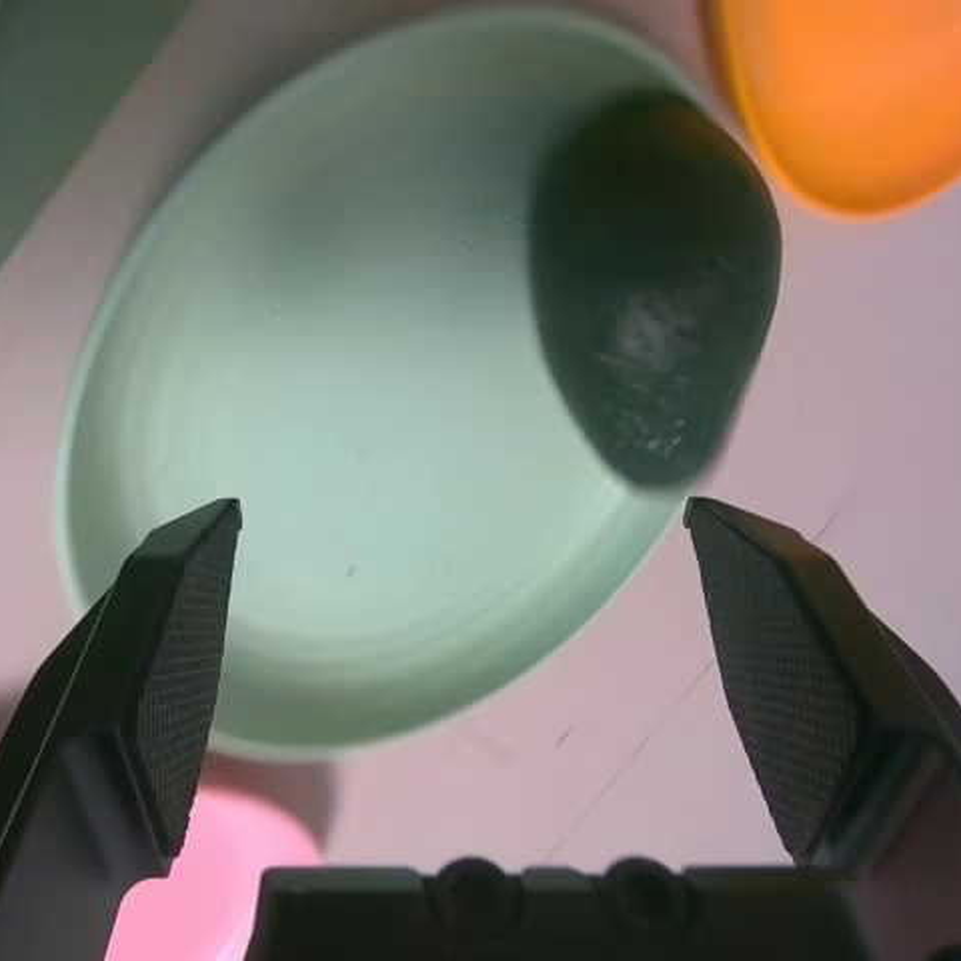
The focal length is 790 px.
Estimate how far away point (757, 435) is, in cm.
29.0
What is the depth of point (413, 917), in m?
0.061
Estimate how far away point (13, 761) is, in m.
0.075
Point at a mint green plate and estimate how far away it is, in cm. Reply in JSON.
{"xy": [309, 459], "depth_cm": 19.5}
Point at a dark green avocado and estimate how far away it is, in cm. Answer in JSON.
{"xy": [653, 279], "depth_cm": 17.9}
